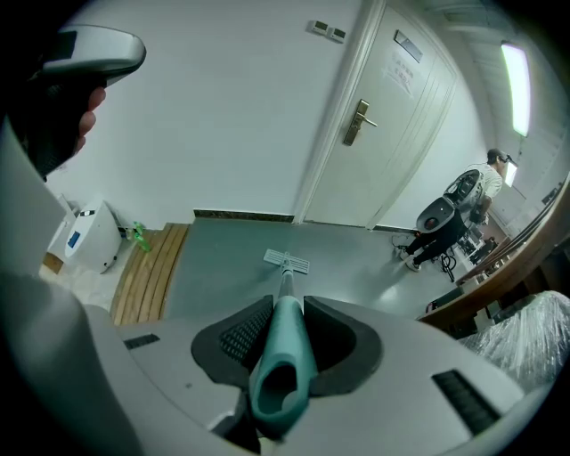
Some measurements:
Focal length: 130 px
Input: Of the point at (386, 221) and the point at (239, 240), which lies nearer to the camera?
Output: The point at (239, 240)
Input: Depth estimate for the point at (314, 191), please.
Output: 124 centimeters
Input: Between the point at (207, 299) and the point at (342, 191), which is at greater depth?
Output: The point at (342, 191)
